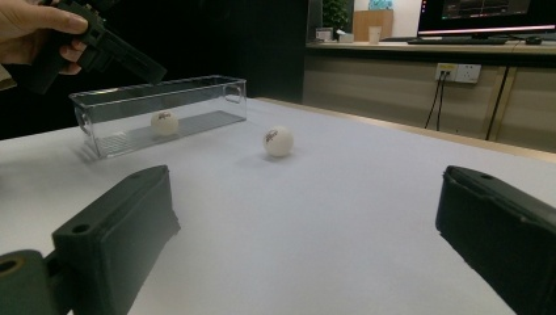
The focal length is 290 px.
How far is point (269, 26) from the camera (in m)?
1.104
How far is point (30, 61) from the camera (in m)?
0.303
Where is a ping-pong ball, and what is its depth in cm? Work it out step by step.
Location: (278, 137)
Endpoints: (278, 126), (278, 156)
Apparent size = 156 − 126 = 30 px
Real size ≈ 3.8 cm
Depth = focal length × real size ÷ apparent size = 290 × 3.8 ÷ 30 = 36.7 cm
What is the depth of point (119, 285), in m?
0.064
